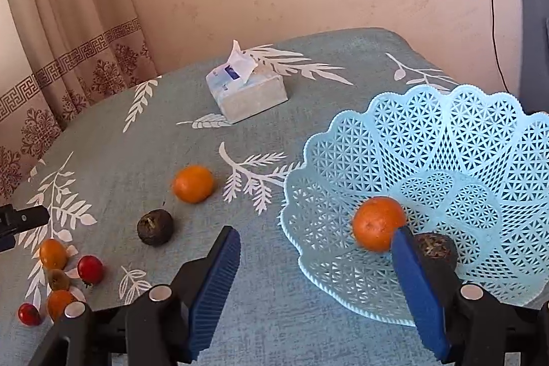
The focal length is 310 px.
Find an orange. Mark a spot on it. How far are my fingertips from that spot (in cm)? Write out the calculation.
Where the fingertips would meet: at (315, 240), depth ~ 12.9 cm
Orange: at (379, 216), depth ~ 20.2 cm
Ahead = object depth - fingertip depth = 20.2 - 12.9 = 7.3 cm
Right of the fingertips ~ 4.3 cm
Down from the fingertips ~ 0.5 cm
Total distance = sqrt(ahead**2 + right**2 + down**2) = sqrt(7.3**2 + 4.3**2 + 0.5**2) = 8.5 cm
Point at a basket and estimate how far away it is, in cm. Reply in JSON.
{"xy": [483, 173], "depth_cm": 23.7}
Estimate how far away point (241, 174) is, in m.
0.322
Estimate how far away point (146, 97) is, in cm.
54.8
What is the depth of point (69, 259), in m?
0.260
